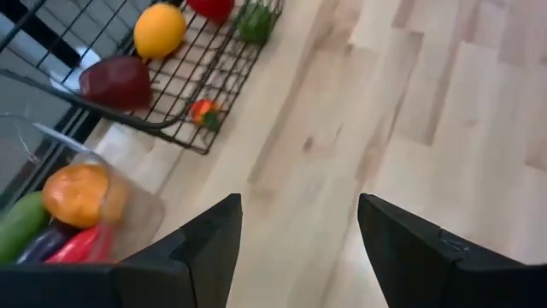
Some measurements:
Vertical direction in the photo, the yellow-orange fruit near x=160, y=27 to the red pepper: down.
Centring the red pepper horizontally in the photo means moving it to the right.
For the cucumber versus the yellow-orange fruit near x=160, y=27 in the camera frame, the vertical direction is down.
If the cucumber were picked up and set down at the yellow-orange fruit near x=160, y=27, it would have traveled across the image to the right.
